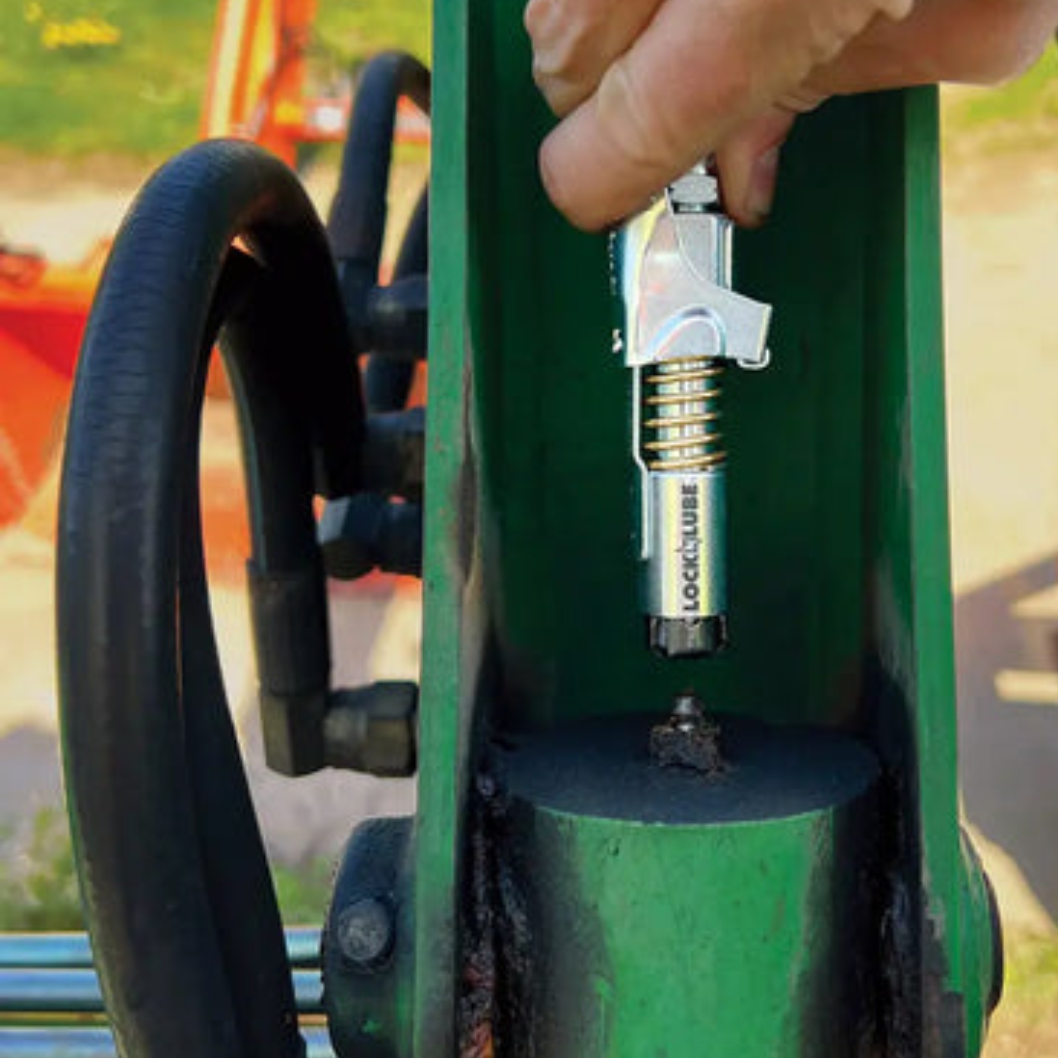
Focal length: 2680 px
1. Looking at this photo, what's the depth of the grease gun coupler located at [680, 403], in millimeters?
roughly 531 millimeters
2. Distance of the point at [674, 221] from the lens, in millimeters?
roughly 529 millimeters
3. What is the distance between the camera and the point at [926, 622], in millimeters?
roughly 518 millimeters
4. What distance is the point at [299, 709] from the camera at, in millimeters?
roughly 677 millimeters
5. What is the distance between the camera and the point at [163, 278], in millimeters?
roughly 515 millimeters
